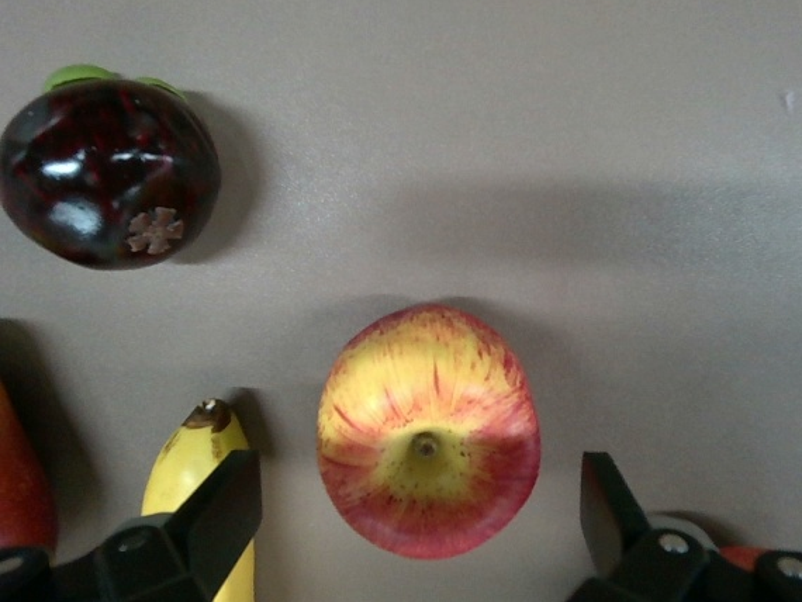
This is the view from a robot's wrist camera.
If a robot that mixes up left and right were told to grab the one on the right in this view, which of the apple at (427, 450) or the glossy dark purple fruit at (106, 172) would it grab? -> The glossy dark purple fruit
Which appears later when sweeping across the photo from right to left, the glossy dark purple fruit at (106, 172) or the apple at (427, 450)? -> The glossy dark purple fruit
